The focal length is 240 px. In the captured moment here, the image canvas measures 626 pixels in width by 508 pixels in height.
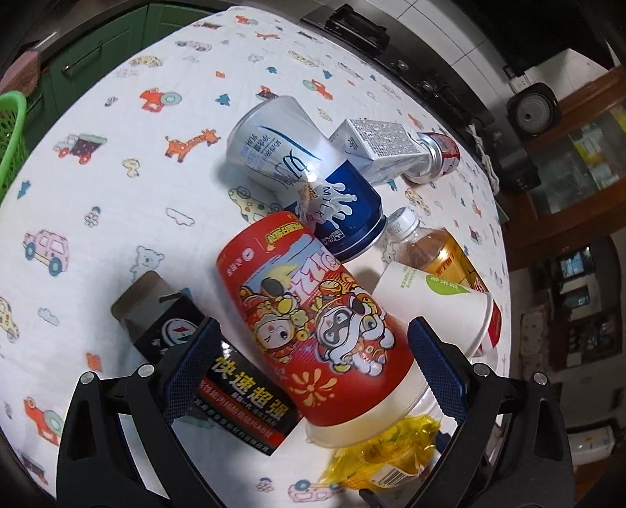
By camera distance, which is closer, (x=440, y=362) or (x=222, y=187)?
(x=440, y=362)

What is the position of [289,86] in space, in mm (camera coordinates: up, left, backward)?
(202, 32, -243)

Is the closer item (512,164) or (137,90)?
(137,90)

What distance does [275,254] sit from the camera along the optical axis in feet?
0.361

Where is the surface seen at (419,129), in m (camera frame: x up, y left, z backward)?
(0.234, -0.199, -0.388)

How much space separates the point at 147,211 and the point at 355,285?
143mm

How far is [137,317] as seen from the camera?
0.105 meters

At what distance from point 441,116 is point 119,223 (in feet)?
2.614

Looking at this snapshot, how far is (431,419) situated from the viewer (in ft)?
0.537

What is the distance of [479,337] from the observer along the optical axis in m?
0.122

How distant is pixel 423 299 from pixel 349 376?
0.081 m

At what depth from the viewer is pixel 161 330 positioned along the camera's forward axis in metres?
0.105

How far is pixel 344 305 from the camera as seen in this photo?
10.6 centimetres

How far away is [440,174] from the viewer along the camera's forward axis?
266 millimetres

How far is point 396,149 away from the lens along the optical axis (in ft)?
0.602

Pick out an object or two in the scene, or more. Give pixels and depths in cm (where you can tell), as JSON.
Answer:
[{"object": "blue milk can", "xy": [344, 211], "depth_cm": 13.3}, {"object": "green basket", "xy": [10, 133]}, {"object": "black box", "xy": [239, 403], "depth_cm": 11.3}, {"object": "small carton", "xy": [376, 144], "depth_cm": 16.8}, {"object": "cartoon-print cloth", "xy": [117, 164], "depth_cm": 12.8}, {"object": "white can", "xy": [274, 140], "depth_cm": 11.9}]

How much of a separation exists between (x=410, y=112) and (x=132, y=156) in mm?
474

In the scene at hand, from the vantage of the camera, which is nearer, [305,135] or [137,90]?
[305,135]
